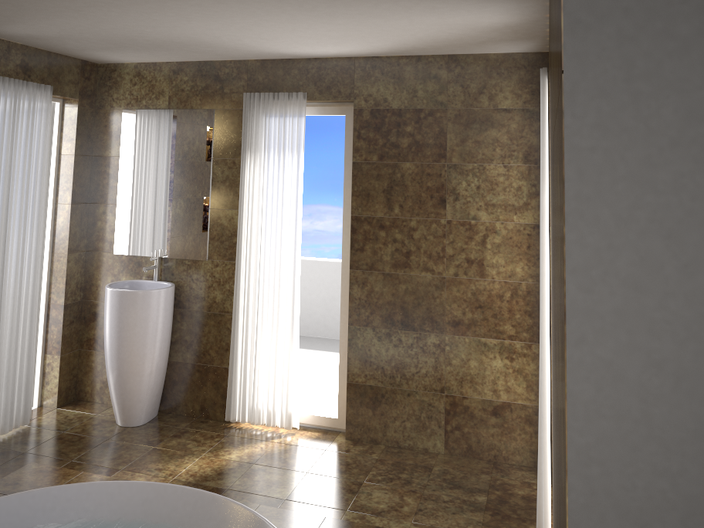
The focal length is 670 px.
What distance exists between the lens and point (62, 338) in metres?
5.02

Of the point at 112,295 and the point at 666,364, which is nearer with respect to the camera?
the point at 666,364

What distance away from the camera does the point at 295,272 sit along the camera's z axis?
15.2ft

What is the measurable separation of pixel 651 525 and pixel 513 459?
4097 mm

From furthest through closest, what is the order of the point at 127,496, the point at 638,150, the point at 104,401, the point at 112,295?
the point at 104,401, the point at 112,295, the point at 127,496, the point at 638,150

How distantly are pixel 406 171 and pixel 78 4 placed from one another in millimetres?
2243

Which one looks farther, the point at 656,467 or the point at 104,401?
the point at 104,401

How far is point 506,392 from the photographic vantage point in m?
4.37

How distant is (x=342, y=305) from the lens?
471cm

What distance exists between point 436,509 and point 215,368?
1.82 metres

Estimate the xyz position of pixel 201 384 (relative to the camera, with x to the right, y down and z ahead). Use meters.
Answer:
(-1.05, 0.80, 4.96)

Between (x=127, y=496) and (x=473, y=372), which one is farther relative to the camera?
(x=473, y=372)

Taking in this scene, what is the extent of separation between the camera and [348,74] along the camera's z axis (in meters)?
4.40

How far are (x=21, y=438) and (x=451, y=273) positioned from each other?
289 centimetres

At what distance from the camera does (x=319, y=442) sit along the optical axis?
4.63 meters

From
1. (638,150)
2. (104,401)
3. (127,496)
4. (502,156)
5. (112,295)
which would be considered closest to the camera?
(638,150)

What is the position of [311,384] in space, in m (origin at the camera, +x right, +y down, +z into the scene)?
(-0.33, 0.95, 5.87)

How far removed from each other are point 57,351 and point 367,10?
3.45 metres

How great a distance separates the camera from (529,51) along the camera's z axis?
13.2ft

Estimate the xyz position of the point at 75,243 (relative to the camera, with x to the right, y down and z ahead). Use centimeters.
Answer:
(-204, -15, 499)

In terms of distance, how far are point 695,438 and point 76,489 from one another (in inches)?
137

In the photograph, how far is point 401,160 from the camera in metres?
4.37

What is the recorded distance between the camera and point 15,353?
4527 mm
